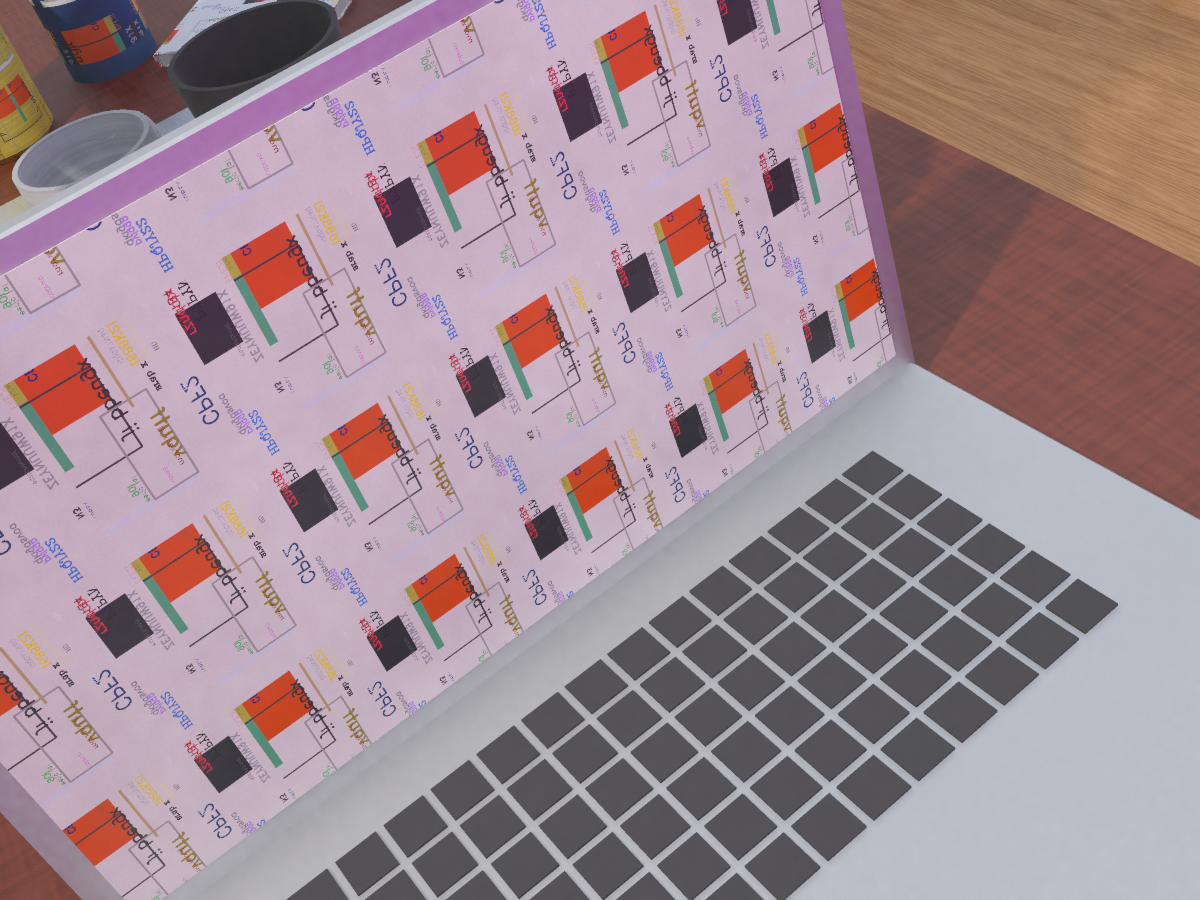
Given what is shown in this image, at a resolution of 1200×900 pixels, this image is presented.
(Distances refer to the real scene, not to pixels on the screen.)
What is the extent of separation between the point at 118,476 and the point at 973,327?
35.5cm

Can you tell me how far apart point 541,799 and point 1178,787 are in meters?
0.193

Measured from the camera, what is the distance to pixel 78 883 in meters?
0.420

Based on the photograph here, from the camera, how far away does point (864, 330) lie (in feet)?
1.725

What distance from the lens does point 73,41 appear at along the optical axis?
957 millimetres

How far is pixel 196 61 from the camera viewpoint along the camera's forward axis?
26.98 inches

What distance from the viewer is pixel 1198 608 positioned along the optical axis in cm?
43.5

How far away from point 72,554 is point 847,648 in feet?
0.802

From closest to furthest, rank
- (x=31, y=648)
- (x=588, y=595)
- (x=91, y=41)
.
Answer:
1. (x=31, y=648)
2. (x=588, y=595)
3. (x=91, y=41)

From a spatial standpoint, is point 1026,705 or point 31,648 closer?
point 31,648

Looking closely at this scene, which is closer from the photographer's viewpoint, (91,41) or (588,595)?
(588,595)

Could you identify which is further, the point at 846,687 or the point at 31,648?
the point at 846,687

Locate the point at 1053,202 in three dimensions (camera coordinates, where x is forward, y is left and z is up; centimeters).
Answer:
(62.0, -20.7, 11.3)

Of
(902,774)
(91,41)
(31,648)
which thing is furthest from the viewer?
(91,41)

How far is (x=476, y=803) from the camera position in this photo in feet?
1.463

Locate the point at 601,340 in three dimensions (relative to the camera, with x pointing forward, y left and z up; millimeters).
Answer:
(455, -1, 37)

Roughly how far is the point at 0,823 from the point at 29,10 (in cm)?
83.0

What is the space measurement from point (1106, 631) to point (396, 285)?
25.0 cm

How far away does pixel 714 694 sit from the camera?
454 millimetres

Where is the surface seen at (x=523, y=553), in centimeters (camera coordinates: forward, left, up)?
(47.1, 2.6, -3.6)

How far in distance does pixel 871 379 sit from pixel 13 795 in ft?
1.110

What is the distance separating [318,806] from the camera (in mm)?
461

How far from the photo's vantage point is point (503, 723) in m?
0.467
